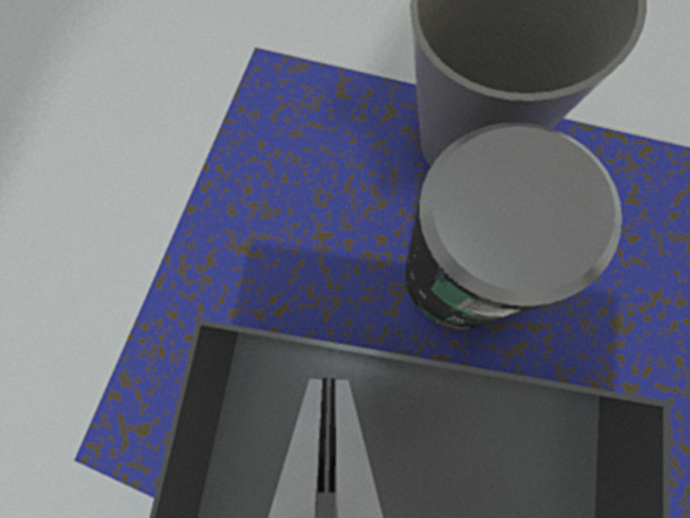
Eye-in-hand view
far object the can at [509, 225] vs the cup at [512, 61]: cup
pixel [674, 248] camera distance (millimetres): 248
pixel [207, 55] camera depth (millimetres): 315
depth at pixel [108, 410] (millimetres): 258
